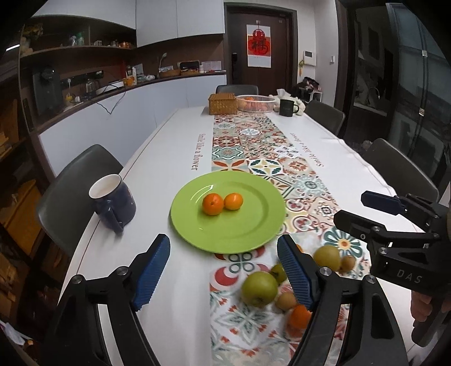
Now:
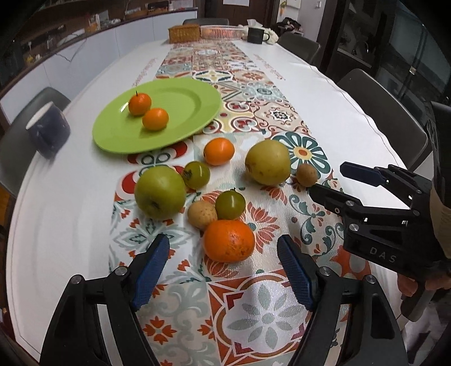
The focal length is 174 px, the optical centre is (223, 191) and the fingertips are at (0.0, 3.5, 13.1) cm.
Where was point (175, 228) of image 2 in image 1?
[265, 310]
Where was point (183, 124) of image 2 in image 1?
[258, 227]
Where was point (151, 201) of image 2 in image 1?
[258, 297]
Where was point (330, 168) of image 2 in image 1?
[362, 252]
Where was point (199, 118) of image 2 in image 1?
[271, 222]
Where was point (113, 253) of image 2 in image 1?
[214, 330]
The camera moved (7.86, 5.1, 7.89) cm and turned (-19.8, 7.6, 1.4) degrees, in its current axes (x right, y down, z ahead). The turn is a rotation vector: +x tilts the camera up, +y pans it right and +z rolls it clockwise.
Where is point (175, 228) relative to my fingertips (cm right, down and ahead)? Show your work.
Same point in image 1: (265, 310)
Lens distortion: too large to triangulate
Depth by eye ≈ 16.3 cm
Right of the camera ≈ -4.7 cm
Down from the camera ≈ 3.6 cm
Offset = (right, down, depth) − fingertips = (-4.7, 3.6, 16.3) − (0.0, 3.5, 13.1) = (-4.7, 0.1, 3.2) cm
Would the fingertips close on that exact spot? no
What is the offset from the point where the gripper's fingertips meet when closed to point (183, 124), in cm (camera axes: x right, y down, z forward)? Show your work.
Same point in image 1: (258, 227)
Lens distortion: too large to triangulate
Depth by eye ≈ 22.6 cm
Right of the camera ≈ -5.6 cm
Down from the camera ≈ -9.3 cm
Offset = (right, down, depth) − fingertips = (-5.6, -9.3, 22.6) − (0.0, 3.5, 13.1) = (-5.6, -12.8, 9.5) cm
Would the fingertips close on that exact spot? no
